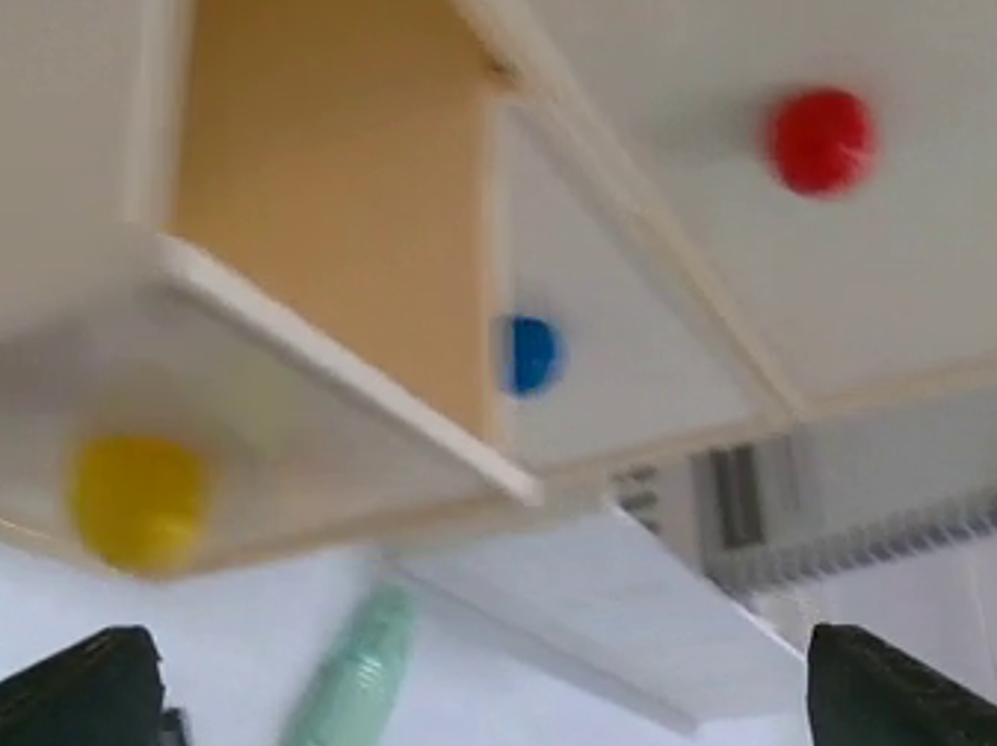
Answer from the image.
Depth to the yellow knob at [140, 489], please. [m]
0.148 m, roughly.
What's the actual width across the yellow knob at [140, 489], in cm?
About 1.7 cm, judging by the image.
